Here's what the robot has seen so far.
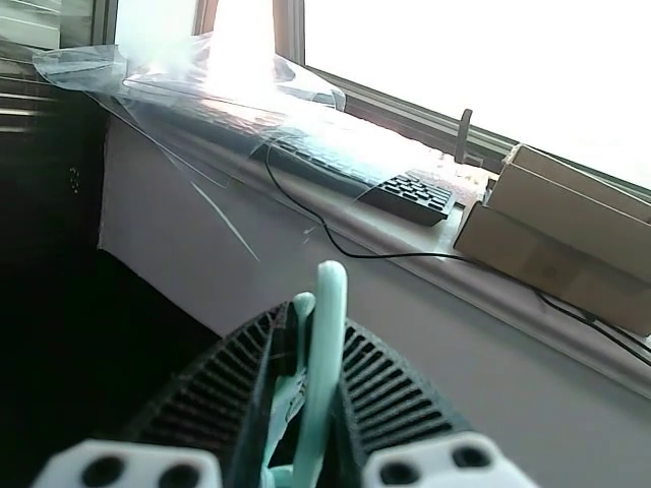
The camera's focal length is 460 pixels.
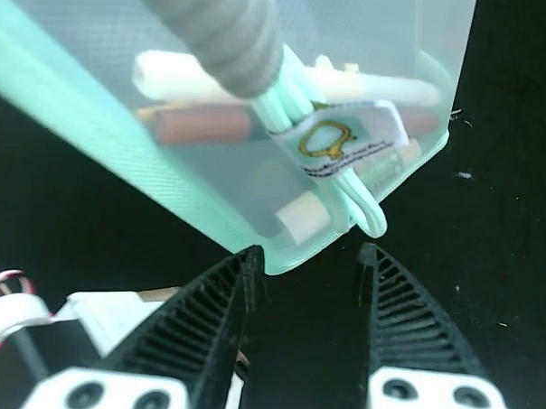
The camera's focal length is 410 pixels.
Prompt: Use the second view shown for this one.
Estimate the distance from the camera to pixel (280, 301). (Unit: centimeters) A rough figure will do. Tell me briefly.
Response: Around 25 cm.

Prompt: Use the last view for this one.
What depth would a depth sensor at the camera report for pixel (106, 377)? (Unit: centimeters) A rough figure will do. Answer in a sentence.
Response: I'd say 8 cm.

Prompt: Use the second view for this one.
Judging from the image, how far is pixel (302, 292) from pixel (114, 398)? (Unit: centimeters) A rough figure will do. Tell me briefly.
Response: About 19 cm.

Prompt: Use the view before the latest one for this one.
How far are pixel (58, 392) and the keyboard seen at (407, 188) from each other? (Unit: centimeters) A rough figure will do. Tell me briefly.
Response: Roughly 47 cm in a straight line.

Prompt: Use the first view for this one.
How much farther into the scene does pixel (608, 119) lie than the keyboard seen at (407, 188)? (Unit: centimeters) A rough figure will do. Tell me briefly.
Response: About 26 cm.

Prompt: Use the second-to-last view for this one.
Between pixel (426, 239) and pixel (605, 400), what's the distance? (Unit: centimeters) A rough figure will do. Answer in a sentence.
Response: That's roughly 21 cm.

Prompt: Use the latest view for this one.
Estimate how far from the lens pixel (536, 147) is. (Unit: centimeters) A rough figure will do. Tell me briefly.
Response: Around 22 cm.

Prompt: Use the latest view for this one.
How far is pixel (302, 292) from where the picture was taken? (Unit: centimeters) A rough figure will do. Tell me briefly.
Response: Looks like 25 cm.

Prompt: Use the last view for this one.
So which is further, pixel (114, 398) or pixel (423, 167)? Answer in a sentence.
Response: Pixel (423, 167), it's more distant.

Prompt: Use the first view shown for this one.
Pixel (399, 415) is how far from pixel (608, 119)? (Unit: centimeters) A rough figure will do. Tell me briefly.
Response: Estimated: 83 cm.

